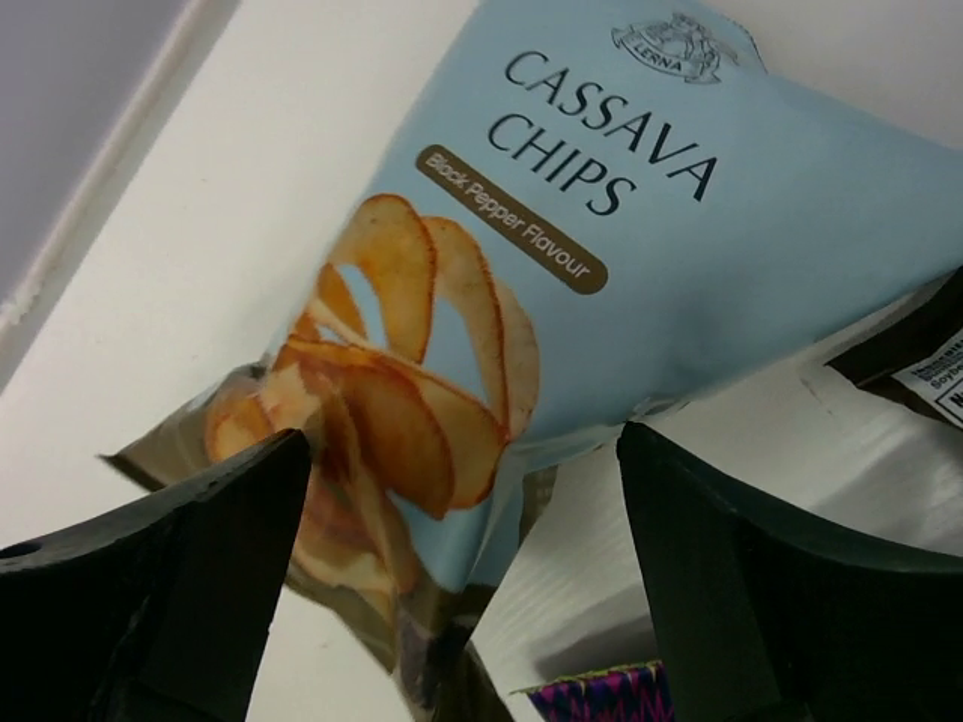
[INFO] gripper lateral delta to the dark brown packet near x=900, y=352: 0.13 meters right
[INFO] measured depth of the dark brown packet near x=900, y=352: 0.17 meters
